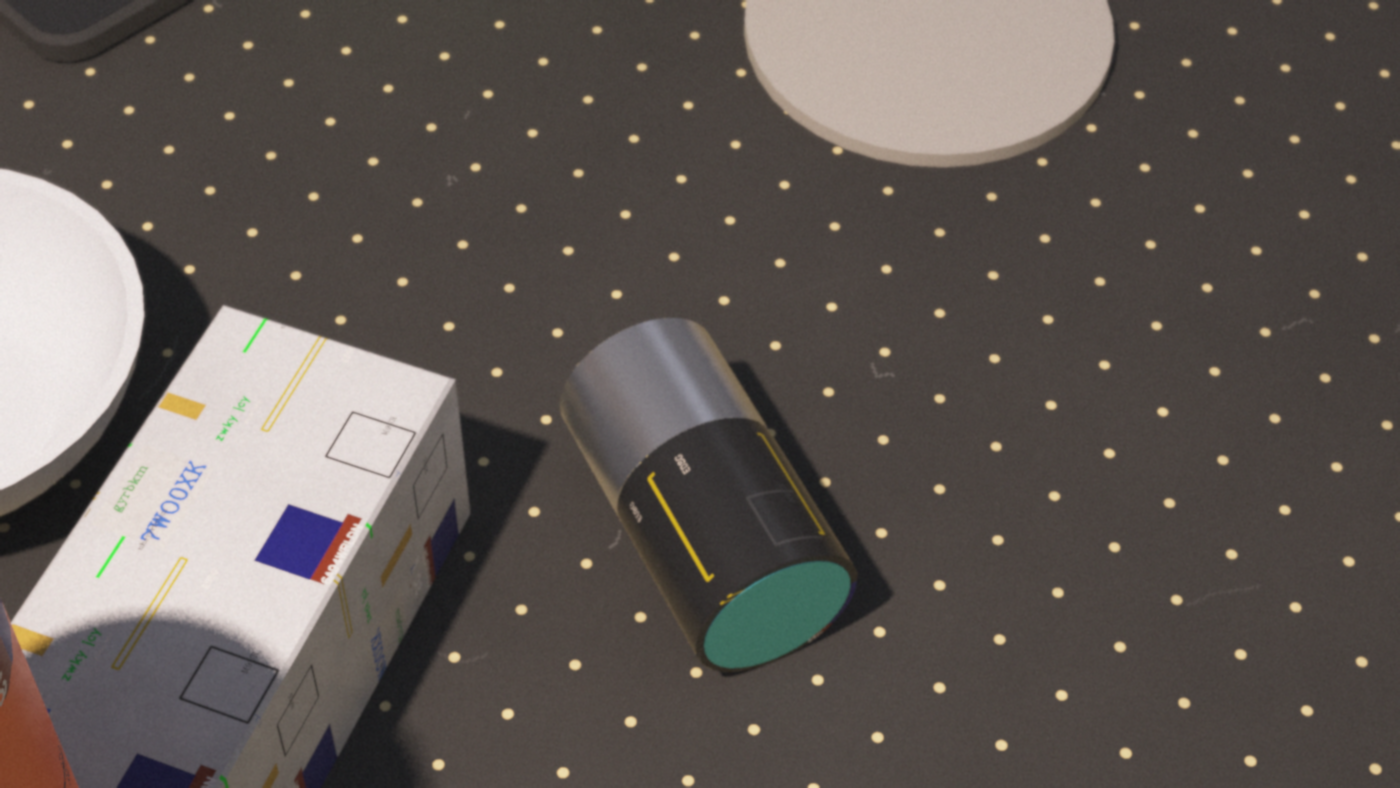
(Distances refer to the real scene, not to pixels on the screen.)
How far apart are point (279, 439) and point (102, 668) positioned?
0.173 ft

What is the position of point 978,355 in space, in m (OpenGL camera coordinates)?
(0.058, 0.008, -0.481)

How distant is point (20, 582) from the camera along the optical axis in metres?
0.444

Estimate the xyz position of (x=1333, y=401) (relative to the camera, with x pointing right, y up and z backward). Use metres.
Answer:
(0.129, -0.002, -0.475)

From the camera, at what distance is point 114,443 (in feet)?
1.522

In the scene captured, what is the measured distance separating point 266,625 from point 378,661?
43mm

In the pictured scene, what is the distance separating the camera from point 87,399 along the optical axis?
459 mm

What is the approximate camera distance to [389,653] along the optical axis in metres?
0.432

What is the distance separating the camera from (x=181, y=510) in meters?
0.401

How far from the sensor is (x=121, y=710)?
377mm

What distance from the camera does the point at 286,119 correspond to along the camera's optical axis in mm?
519

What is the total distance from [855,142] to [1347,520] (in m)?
0.135

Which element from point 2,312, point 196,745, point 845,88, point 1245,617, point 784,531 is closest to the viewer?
point 196,745

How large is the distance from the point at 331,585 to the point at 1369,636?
0.196m

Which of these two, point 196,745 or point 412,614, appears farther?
point 412,614

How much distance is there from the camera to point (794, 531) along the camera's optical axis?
16.33 inches

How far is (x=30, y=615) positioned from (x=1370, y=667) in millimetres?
243

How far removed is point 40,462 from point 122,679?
0.199 feet

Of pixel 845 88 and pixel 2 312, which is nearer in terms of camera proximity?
pixel 2 312

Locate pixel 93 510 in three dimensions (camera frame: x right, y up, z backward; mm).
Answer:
(-105, -20, -401)

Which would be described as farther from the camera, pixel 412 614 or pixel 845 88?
pixel 845 88

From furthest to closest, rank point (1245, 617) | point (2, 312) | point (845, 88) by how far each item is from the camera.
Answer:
1. point (845, 88)
2. point (2, 312)
3. point (1245, 617)

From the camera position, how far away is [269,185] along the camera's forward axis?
0.507m
